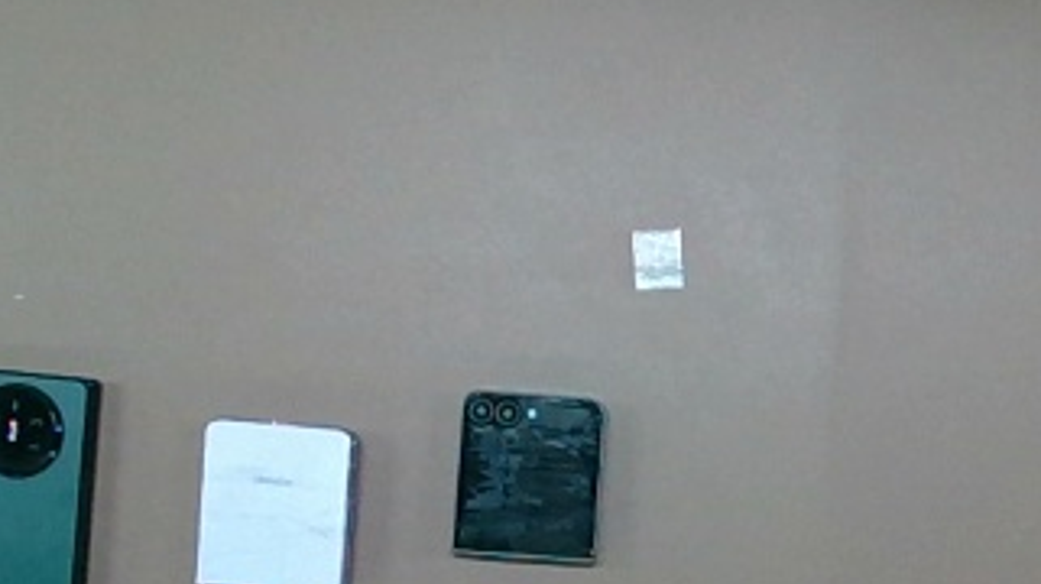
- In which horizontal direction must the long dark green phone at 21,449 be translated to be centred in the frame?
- right
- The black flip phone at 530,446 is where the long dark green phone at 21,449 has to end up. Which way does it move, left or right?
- right
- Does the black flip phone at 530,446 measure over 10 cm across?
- no
